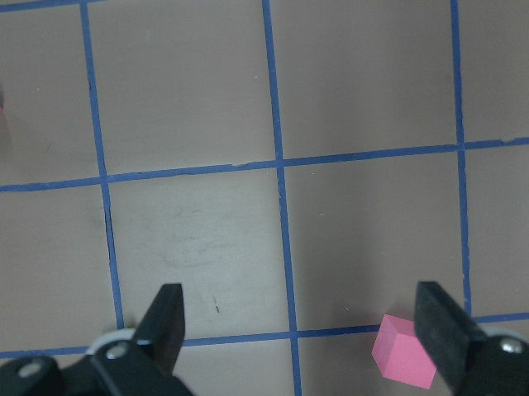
How much must you move, and which ways, to put your fingers on the pink foam cube at (402, 360) (centimetres)?
right by 14.4; down by 22.3; forward by 27.6
